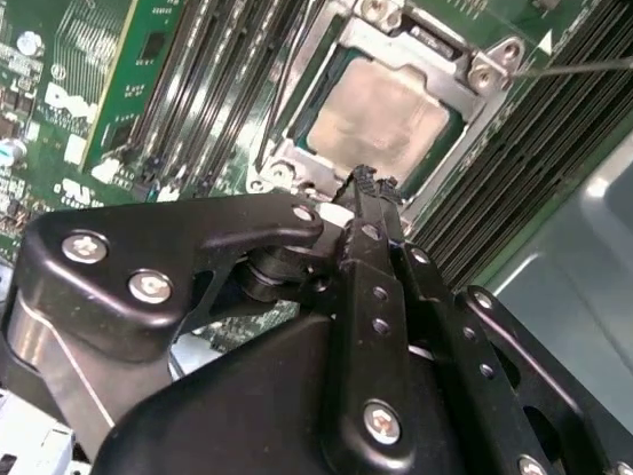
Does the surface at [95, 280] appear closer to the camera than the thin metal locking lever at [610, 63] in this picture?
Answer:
yes
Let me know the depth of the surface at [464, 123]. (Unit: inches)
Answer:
approx. 7 inches
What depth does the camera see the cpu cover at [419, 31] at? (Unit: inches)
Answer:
approx. 6 inches
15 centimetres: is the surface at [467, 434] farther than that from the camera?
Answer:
no
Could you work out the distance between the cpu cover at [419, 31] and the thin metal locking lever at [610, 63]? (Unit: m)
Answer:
approx. 0.07 metres
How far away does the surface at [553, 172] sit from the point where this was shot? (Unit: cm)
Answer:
approx. 18 centimetres
